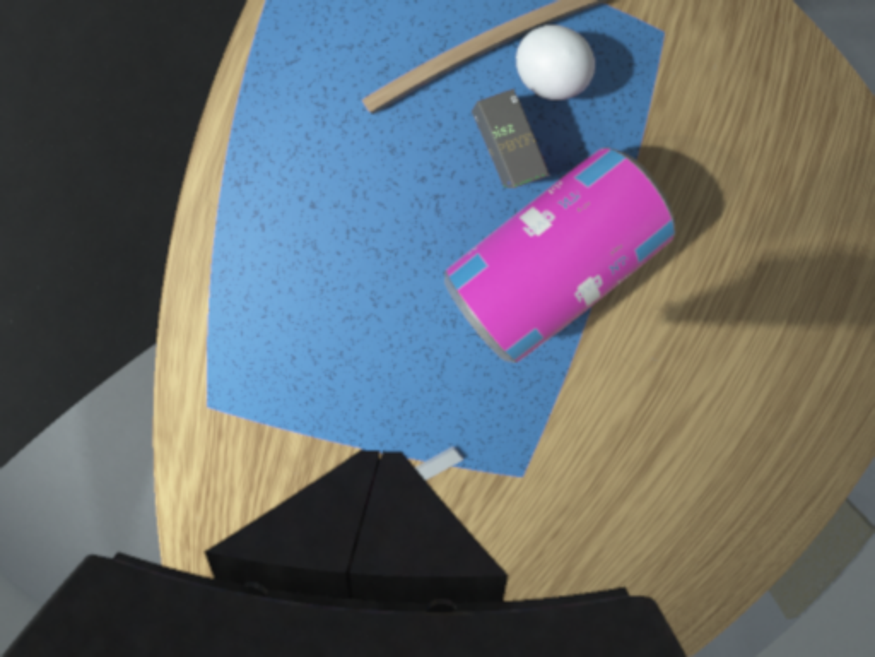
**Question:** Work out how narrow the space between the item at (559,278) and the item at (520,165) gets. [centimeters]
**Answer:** approx. 0.6 centimetres

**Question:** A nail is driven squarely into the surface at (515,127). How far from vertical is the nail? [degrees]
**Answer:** approx. 0°

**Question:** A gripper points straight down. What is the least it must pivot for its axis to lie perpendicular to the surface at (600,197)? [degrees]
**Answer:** approx. 36°

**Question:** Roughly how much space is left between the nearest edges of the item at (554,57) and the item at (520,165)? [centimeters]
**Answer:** approx. 1.2 centimetres

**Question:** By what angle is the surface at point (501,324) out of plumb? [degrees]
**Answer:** approx. 88°

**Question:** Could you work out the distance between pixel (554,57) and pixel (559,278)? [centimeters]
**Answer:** approx. 11.6 centimetres

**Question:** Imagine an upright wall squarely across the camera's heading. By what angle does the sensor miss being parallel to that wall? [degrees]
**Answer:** approx. 70°

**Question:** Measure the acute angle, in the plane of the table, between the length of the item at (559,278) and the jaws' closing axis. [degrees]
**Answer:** approx. 42°

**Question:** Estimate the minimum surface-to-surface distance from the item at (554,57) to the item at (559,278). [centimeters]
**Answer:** approx. 3.4 centimetres

